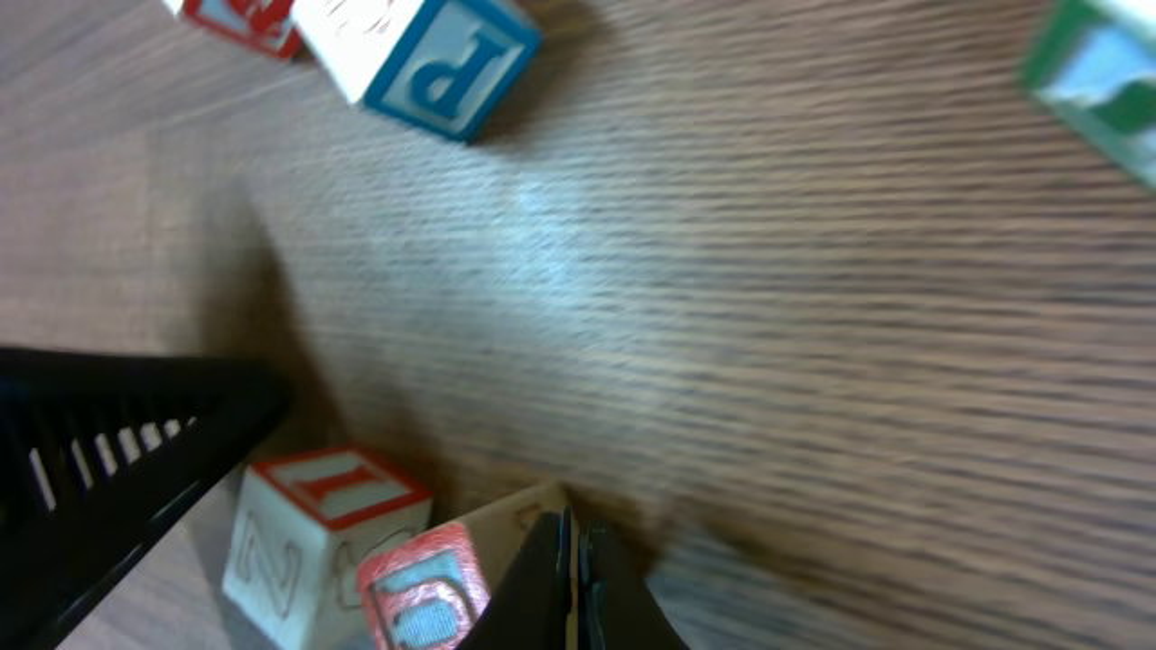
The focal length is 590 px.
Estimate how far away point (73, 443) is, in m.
0.140
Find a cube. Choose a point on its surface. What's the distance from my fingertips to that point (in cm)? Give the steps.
Where the fingertips would meet: pixel (571, 538), depth ≈ 9.5 cm
Cube: pixel (423, 56), depth ≈ 10.7 cm
Ahead = object depth − fingertip depth = 10.7 − 9.5 = 1.2 cm
Right of the fingertips ≈ -2.7 cm
Down from the fingertips ≈ -8.4 cm
Total distance = √(ahead² + right² + down²) = √(1.2² + (-2.7)² + (-8.4)²) = 8.9 cm
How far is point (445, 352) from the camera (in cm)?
13.4
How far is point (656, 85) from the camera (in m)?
0.109
